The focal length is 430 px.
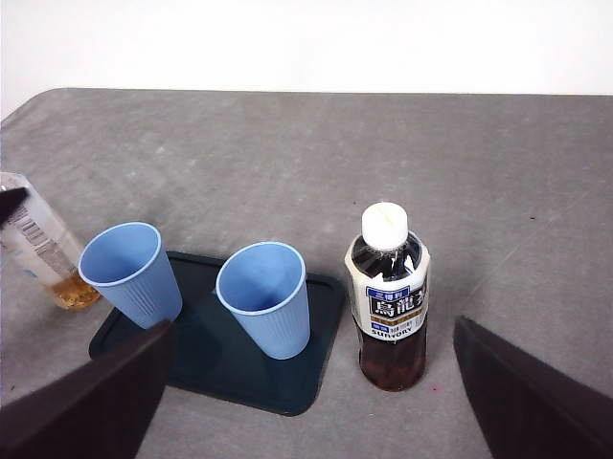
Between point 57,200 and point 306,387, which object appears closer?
point 306,387

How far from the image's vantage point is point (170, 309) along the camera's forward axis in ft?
1.58

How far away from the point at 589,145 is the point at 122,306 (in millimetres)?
637

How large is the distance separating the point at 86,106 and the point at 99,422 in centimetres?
95.1

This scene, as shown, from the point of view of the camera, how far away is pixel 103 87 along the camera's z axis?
3.077 ft

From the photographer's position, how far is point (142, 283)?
42.5 centimetres

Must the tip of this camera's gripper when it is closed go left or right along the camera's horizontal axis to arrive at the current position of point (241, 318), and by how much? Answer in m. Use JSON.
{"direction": "left", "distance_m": 0.065}

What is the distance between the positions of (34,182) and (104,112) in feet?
0.69

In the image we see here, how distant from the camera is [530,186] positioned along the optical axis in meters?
0.57

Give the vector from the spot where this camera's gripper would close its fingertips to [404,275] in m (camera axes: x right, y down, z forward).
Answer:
(0.061, 0.003, 0.172)

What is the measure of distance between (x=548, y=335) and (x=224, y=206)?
435 mm

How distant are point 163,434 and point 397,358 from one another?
23.6 cm

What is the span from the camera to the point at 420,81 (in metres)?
0.75

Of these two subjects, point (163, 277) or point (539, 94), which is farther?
point (539, 94)

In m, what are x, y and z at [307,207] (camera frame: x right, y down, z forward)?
(-0.009, -0.030, 0.603)

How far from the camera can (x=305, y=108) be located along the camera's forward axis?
0.78 m

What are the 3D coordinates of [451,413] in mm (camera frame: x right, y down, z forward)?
(125, 169, 394)

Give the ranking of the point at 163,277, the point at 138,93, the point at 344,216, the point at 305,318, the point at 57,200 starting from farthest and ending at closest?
the point at 138,93, the point at 57,200, the point at 344,216, the point at 163,277, the point at 305,318

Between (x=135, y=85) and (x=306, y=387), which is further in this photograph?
(x=135, y=85)

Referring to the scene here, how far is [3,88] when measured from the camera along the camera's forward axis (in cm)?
100.8

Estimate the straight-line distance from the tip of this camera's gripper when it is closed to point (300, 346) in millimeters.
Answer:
330

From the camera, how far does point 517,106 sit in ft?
2.28

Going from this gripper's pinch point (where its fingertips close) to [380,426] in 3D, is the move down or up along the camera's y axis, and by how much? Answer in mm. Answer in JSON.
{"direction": "down", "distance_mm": 152}

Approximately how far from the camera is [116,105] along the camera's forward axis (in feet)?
2.87

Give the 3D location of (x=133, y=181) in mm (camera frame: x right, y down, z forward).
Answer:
(-289, -75, 695)

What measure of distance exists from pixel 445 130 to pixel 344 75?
0.22 meters

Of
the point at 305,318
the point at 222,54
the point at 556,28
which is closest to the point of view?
the point at 305,318
